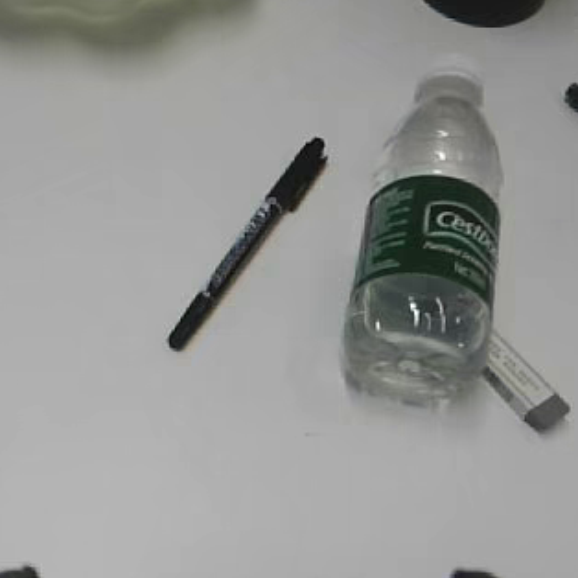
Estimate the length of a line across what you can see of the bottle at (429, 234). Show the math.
True size ~ 5.4 cm
Opposite edges: (366, 226), (496, 243)
Size in pixels = sqrt((496 - 366)**2 + (243 - 226)**2) = 131 px
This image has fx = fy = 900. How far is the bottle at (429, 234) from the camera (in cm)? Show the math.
Distance = focal length * true size / size in pixels = 900 * 5.4 / 131 = 37.1 cm
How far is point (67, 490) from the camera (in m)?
0.370
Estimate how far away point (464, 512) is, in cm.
37.0
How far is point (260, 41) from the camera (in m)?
0.508
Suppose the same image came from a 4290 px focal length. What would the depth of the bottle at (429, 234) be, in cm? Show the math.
Distance = focal length * true size / size in pixels = 4290 * 5.4 / 131 = 176.8 cm
